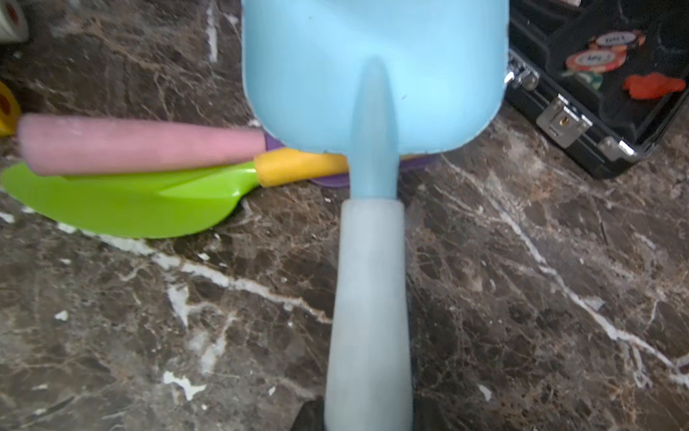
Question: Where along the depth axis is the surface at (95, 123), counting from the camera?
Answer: 0.161 m

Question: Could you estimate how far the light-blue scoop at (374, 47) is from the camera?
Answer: 0.104 m

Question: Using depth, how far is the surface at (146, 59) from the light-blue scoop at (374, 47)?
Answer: 0.186 m

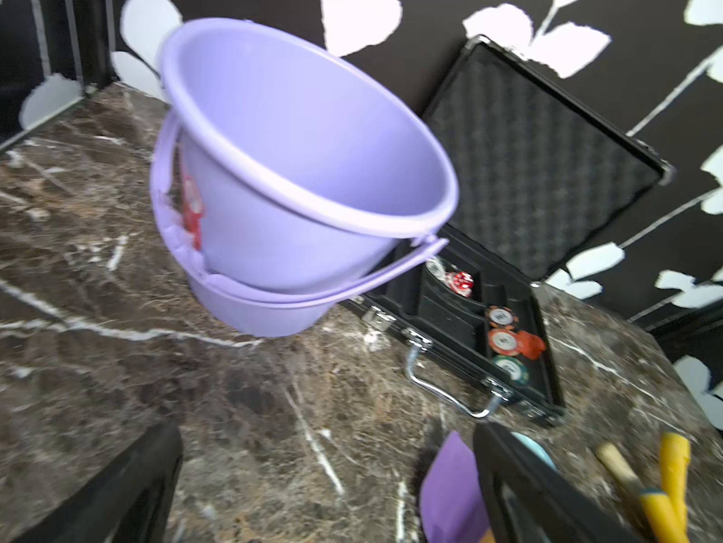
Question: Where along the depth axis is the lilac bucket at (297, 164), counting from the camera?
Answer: 0.314 m

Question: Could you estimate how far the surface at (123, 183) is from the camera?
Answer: 0.291 m

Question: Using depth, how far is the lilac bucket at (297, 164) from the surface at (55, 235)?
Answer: 0.225 m

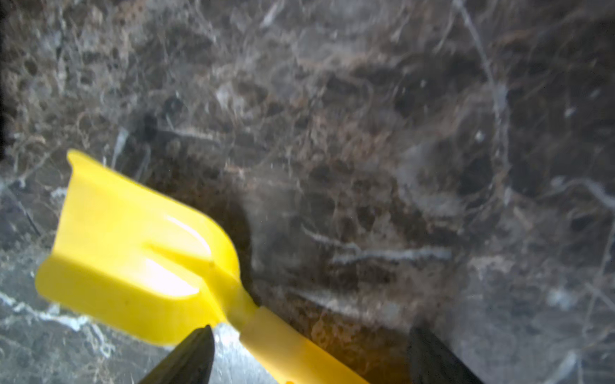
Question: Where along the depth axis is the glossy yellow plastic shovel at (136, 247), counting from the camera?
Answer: 0.113 m

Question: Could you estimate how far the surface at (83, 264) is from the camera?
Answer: 0.114 m

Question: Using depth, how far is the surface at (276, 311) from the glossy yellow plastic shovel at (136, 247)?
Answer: 0.073 m

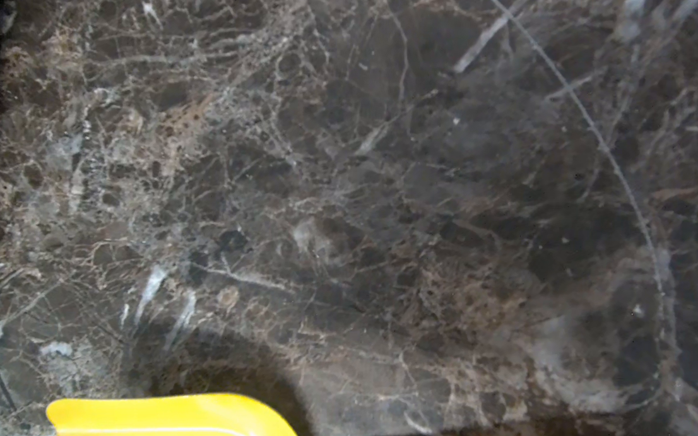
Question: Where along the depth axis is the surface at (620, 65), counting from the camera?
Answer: 0.127 m

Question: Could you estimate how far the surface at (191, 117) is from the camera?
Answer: 0.168 m

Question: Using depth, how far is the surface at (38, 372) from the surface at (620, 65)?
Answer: 0.239 m

